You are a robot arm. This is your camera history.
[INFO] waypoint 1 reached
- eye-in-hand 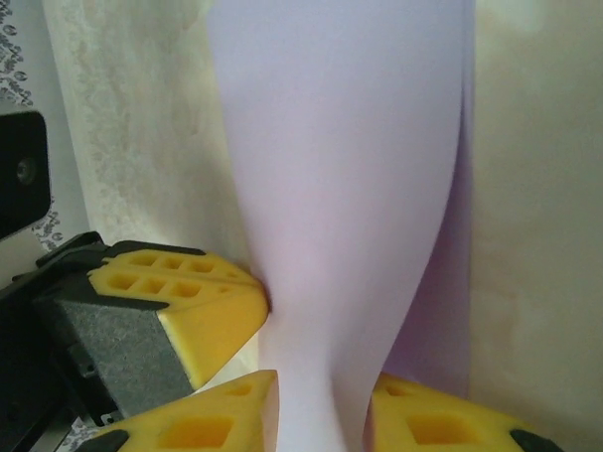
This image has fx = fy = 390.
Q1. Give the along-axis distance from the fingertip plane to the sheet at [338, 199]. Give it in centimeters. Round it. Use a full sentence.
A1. The axial distance from the jaws to the sheet at [338, 199] is 4 centimetres.

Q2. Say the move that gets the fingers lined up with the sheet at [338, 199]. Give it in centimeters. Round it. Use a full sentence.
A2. Centering the claw on the sheet at [338, 199] means moving it 1 centimetre right and 3 centimetres up.

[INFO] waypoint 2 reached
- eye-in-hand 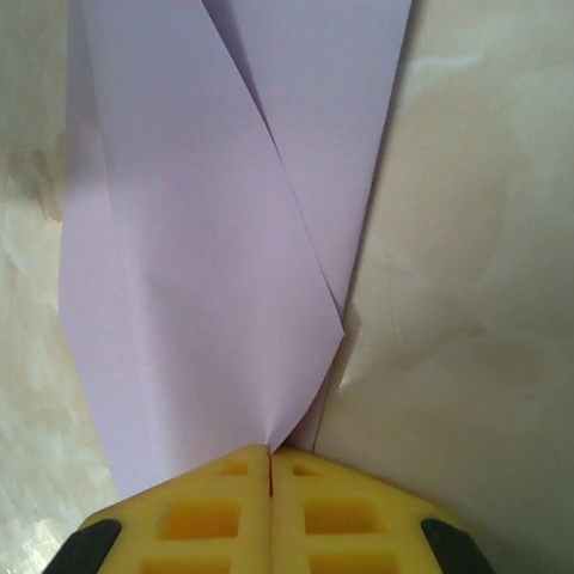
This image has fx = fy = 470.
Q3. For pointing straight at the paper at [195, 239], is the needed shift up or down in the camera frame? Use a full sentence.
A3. In the gripper's camera frame, the direction toward the paper at [195, 239] is up.

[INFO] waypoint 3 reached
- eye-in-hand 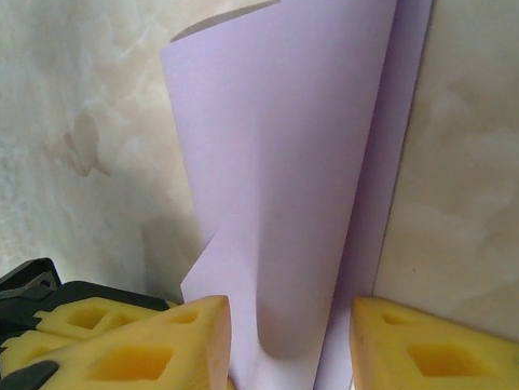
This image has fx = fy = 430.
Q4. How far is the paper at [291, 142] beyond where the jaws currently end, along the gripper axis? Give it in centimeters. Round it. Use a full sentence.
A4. The approach-axis offset between the TCP and the paper at [291, 142] is 1 centimetre.

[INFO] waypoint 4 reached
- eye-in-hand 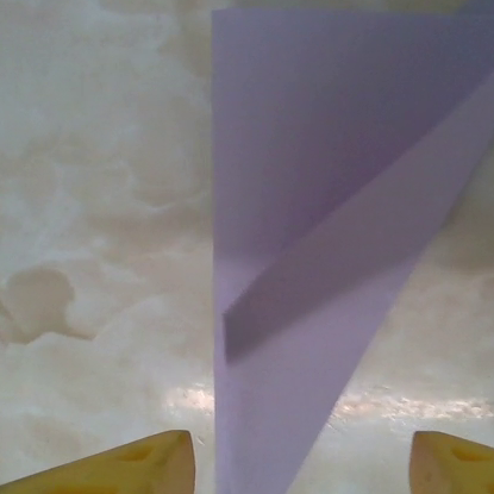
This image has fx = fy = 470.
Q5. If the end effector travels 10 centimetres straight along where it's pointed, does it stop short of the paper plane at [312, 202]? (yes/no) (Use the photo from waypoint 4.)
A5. no

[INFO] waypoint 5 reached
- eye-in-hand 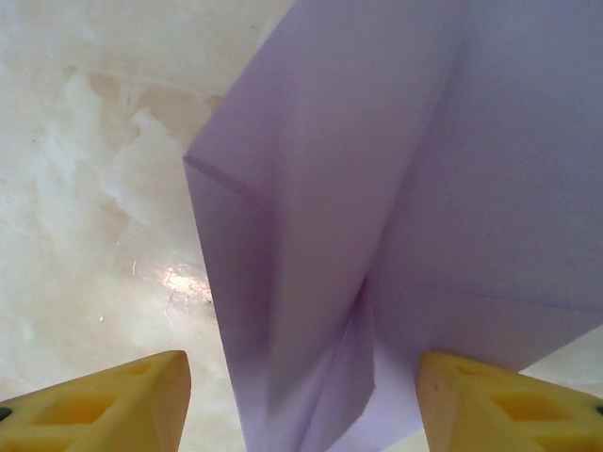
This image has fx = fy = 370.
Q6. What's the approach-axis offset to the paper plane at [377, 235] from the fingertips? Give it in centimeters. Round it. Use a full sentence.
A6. To be level with the paper plane at [377, 235], the gripper must still advance 2 centimetres.

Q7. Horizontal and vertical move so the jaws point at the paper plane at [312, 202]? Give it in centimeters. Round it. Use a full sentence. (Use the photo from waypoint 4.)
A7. Centering the claw on the paper plane at [312, 202] means moving it 0 centimetres right and 3 centimetres up.

